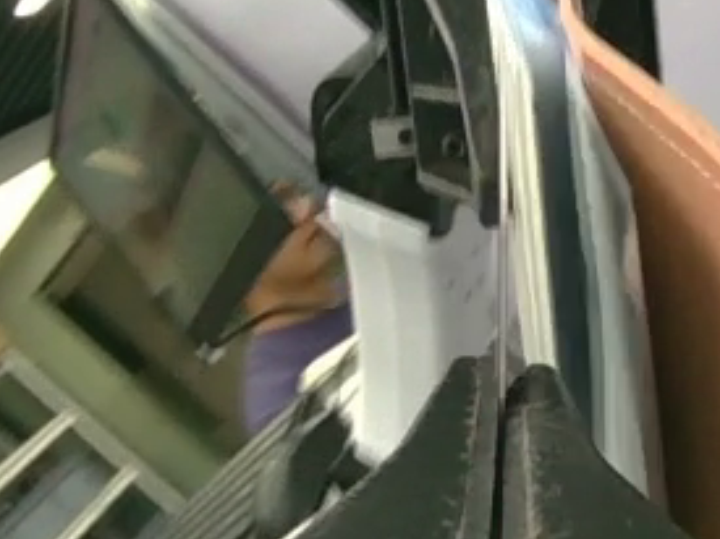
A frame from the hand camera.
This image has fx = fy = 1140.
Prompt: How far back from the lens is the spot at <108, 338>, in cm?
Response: That's 472.6 centimeters.

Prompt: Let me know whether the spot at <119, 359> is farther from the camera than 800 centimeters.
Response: No

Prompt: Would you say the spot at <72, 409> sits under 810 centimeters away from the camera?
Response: Yes

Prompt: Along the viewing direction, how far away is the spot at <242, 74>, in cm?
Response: Roughly 81.1 centimeters.

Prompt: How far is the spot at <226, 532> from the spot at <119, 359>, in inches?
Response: Straight line: 156.3 inches.

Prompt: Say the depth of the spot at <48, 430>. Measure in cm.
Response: Estimated at 439.3 centimeters.

